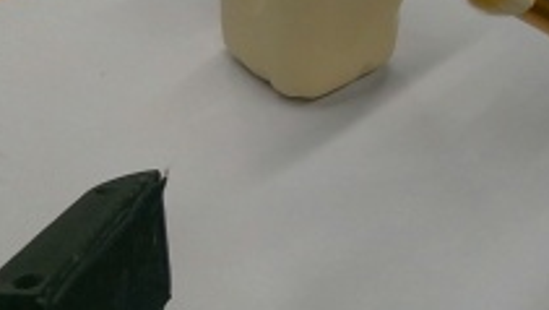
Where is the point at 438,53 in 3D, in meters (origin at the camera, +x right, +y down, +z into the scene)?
(0.101, -0.062, 0.341)

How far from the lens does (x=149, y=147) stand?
28.5 centimetres

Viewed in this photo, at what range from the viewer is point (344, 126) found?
29.4 cm

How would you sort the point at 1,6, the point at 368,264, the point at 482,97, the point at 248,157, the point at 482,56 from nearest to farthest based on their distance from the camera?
the point at 368,264
the point at 248,157
the point at 482,97
the point at 482,56
the point at 1,6

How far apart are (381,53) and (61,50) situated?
0.187 m

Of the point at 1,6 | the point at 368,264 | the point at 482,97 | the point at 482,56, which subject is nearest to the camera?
the point at 368,264

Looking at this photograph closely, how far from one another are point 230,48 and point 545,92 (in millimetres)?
182

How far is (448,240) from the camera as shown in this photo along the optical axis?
240 mm

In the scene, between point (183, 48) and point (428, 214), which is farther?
point (183, 48)

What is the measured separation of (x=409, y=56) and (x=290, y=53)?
3.75 inches

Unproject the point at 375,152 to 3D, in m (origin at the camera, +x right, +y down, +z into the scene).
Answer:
(0.051, -0.001, 0.279)

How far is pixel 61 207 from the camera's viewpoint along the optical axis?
10.20 inches

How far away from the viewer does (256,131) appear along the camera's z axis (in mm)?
292

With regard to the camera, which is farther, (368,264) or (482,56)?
(482,56)

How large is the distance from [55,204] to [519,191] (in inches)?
8.38

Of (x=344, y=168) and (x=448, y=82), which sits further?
(x=448, y=82)

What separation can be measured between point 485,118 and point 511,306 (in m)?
0.115

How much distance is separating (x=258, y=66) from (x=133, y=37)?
0.094 m

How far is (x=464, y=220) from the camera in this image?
247mm

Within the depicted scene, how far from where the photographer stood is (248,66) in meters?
0.316

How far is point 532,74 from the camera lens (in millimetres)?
325

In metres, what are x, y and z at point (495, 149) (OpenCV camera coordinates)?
(0.113, -0.003, 0.280)

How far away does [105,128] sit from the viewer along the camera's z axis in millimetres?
295
